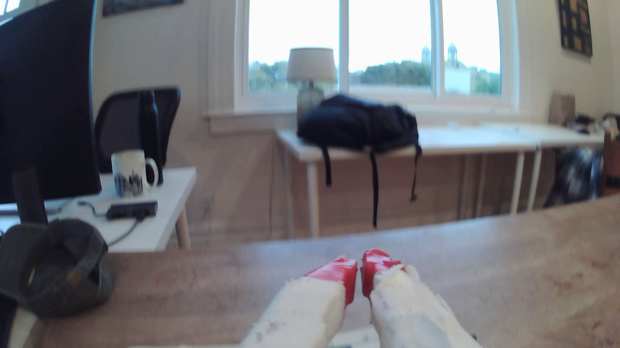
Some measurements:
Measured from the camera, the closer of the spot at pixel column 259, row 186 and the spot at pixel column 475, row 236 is the spot at pixel column 475, row 236.
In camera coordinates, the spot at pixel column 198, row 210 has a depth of 152 cm.
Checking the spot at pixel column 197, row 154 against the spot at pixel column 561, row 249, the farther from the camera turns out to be the spot at pixel column 197, row 154.
